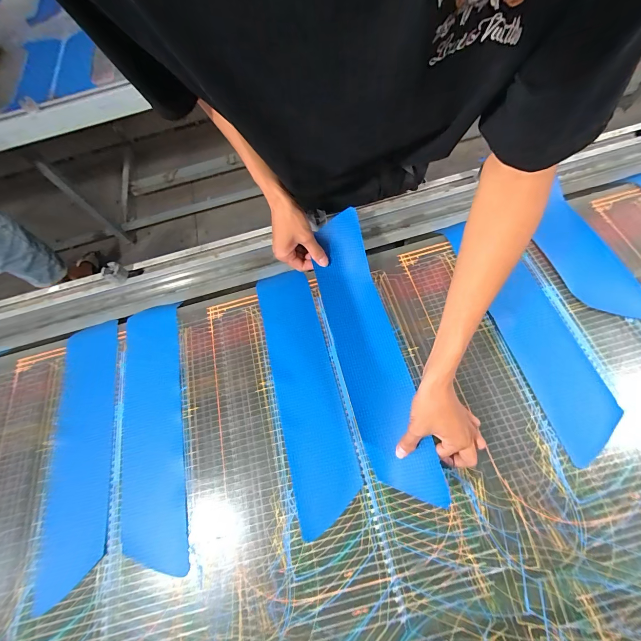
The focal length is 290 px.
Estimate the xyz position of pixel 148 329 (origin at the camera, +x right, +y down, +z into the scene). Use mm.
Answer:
(-373, 19, 622)

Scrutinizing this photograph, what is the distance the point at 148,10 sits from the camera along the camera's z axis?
0.206 m

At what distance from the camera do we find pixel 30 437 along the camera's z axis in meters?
0.509

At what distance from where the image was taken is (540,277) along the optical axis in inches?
20.56

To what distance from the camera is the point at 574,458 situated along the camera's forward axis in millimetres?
413

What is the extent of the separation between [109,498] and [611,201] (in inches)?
41.40

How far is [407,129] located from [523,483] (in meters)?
0.490

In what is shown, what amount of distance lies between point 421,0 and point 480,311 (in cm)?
27.8

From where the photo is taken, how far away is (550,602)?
35.9cm

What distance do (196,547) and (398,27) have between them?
0.634 meters

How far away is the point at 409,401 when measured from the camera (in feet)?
1.482

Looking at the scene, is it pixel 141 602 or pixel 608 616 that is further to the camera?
pixel 141 602

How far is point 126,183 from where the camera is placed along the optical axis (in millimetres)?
1887

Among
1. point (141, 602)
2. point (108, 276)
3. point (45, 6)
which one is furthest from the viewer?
point (45, 6)

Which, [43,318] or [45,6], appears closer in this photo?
[43,318]

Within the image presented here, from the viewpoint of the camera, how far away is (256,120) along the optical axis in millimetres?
293

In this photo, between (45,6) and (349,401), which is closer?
(349,401)

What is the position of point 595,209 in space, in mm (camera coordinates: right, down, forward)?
(540, -219, 564)

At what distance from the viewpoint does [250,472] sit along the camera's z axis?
17.77 inches

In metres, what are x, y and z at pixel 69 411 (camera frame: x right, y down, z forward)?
(-0.472, 0.171, 0.538)

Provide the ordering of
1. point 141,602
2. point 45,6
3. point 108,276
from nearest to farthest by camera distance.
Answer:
point 141,602 < point 108,276 < point 45,6

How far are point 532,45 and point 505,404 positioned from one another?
432 millimetres

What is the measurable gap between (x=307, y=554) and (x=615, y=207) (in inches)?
32.24
